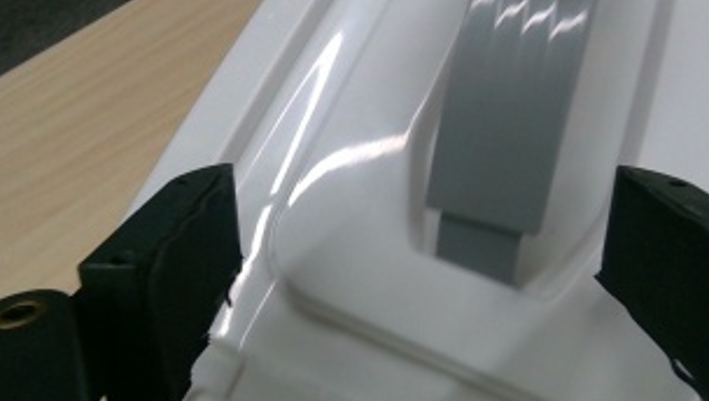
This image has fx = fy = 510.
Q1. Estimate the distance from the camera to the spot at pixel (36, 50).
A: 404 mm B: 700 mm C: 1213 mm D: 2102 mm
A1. C

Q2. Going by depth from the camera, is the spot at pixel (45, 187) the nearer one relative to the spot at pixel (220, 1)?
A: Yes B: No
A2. A

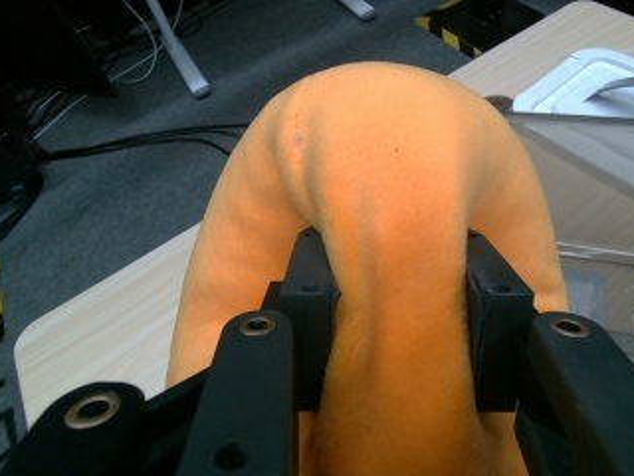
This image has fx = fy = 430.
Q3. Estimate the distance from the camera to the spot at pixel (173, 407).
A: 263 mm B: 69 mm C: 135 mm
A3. B

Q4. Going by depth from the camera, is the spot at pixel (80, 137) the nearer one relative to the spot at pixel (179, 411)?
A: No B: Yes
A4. A

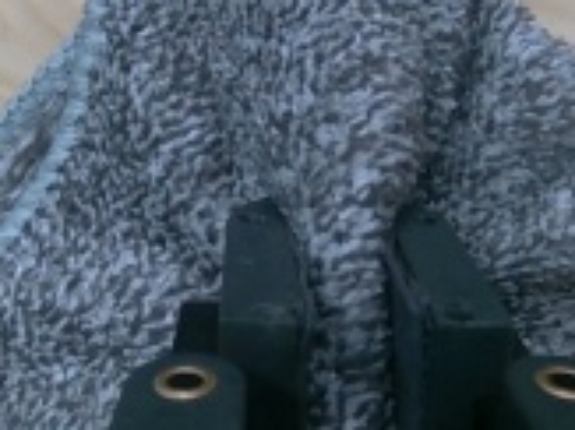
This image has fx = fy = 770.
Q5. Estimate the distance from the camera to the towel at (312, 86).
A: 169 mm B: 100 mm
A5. B

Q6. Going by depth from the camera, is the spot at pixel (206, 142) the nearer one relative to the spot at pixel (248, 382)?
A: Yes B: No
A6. B

